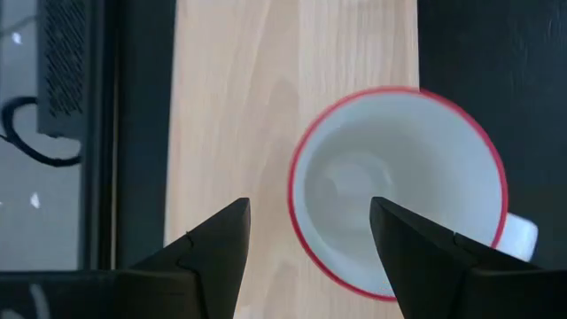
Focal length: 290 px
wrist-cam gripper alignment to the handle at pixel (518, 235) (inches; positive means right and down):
7.0, 3.1
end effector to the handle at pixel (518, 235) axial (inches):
3.9
